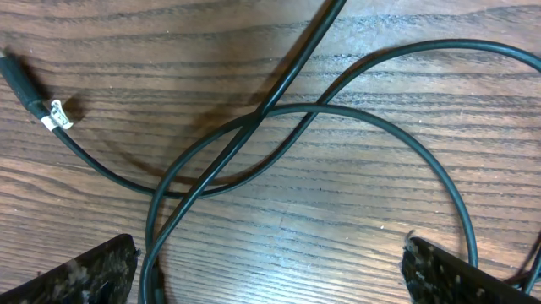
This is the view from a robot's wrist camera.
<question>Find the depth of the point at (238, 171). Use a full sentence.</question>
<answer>Measured from the camera, the point at (238, 171) is 13.7 cm away.</answer>
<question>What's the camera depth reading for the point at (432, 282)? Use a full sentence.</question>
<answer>The point at (432, 282) has a depth from the camera of 7.7 cm.</answer>
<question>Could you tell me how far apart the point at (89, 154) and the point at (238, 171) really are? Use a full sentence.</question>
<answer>The actual distance between the point at (89, 154) and the point at (238, 171) is close to 7.5 cm.</answer>
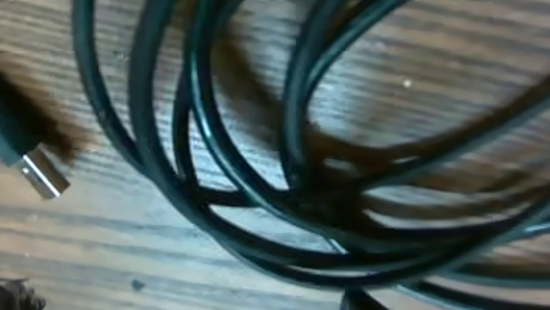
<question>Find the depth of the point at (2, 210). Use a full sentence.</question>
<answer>Measured from the camera, the point at (2, 210) is 14.3 cm away.</answer>
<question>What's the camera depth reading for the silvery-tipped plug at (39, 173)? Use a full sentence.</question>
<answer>The silvery-tipped plug at (39, 173) has a depth from the camera of 11.7 cm.</answer>
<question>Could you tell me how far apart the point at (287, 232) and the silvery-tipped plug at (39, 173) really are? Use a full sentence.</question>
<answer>The actual distance between the point at (287, 232) and the silvery-tipped plug at (39, 173) is close to 6.5 cm.</answer>
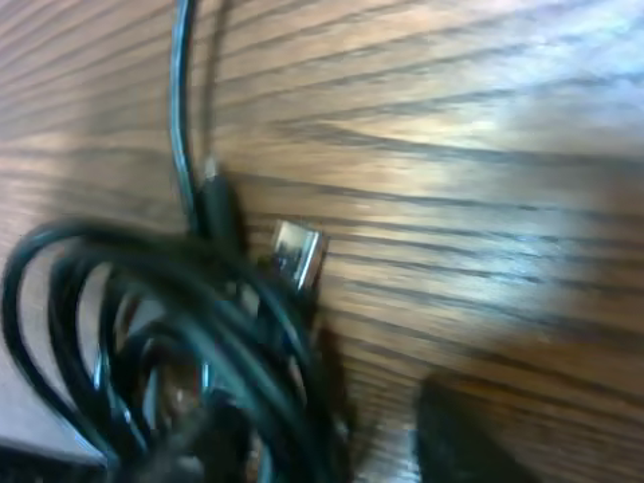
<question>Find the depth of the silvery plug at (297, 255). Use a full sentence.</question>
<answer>Measured from the camera, the silvery plug at (297, 255) is 11.3 cm away.</answer>
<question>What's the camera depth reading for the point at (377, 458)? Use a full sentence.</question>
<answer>The point at (377, 458) has a depth from the camera of 10.6 cm.</answer>
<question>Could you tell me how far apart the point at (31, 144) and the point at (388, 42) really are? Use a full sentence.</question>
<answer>The actual distance between the point at (31, 144) and the point at (388, 42) is close to 16.0 cm.</answer>
